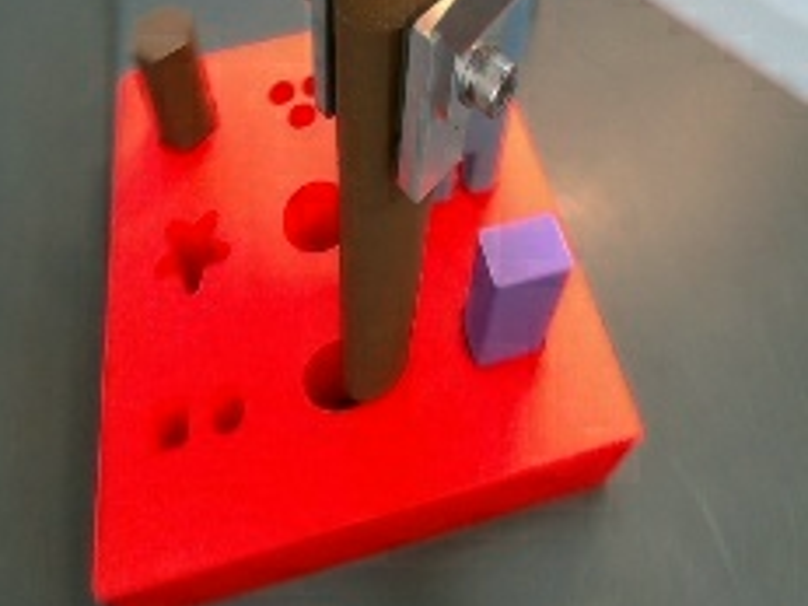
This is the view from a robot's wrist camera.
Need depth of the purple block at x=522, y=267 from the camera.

208 millimeters.

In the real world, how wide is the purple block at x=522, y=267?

32 millimeters.

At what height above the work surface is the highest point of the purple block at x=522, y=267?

100 millimeters.

